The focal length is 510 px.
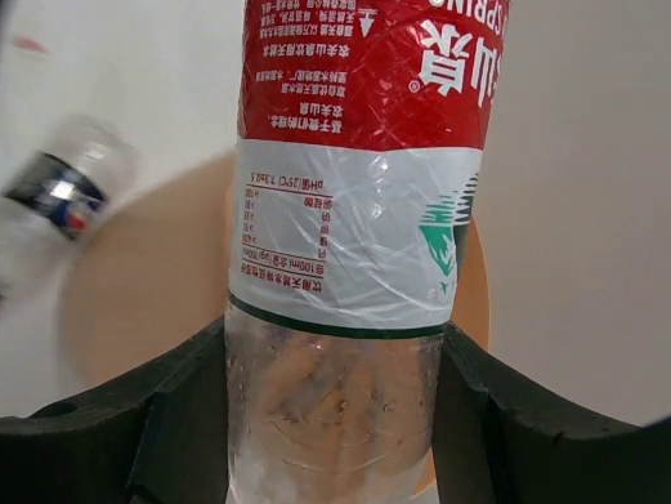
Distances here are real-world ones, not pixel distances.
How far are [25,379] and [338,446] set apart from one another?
0.345 metres

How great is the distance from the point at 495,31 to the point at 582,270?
1.424 ft

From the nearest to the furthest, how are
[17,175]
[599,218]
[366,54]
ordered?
1. [366,54]
2. [17,175]
3. [599,218]

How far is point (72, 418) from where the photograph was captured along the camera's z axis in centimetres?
7.0

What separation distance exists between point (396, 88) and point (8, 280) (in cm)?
34.4

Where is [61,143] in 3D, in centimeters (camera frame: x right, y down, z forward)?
(-19.4, -7.6, 36.2)

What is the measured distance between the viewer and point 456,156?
0.104 metres

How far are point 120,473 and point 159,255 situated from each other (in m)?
0.353

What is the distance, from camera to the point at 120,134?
44.4cm

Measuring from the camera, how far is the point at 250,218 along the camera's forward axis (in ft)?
0.359

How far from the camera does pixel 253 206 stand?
0.356 ft

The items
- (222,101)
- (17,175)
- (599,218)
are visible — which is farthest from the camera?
(222,101)

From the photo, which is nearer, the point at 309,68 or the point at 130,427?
the point at 130,427

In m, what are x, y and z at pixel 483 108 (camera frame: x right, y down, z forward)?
(0.032, -0.031, 0.108)

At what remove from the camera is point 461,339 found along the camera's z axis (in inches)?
4.49

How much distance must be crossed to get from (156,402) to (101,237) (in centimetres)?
35.3

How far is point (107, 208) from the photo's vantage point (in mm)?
386

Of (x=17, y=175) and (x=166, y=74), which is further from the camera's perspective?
(x=166, y=74)

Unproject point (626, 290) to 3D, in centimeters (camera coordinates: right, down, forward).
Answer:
(27.1, 3.6, 45.6)

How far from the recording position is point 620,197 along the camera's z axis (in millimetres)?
453

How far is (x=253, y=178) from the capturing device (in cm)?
10.8

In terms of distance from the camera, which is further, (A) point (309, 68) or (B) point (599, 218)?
(B) point (599, 218)

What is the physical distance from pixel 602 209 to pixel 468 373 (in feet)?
1.441
